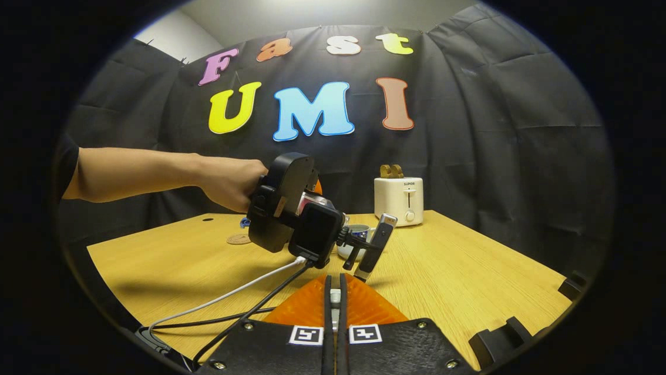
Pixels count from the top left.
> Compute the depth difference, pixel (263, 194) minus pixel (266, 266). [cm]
-12.5
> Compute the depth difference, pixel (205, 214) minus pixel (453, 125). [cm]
17.9
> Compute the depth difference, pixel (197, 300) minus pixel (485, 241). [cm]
-13.9
